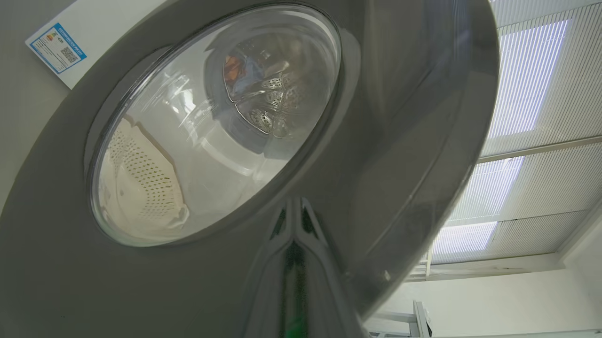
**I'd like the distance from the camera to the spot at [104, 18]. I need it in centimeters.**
Approximately 37.5 cm.

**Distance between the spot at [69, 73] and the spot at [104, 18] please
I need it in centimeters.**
Approximately 19.2 cm.

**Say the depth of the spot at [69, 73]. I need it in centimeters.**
Approximately 46.9 cm.

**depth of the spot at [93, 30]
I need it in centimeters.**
Approximately 39.2 cm.

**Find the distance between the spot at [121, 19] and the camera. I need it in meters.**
Approximately 0.374 m.

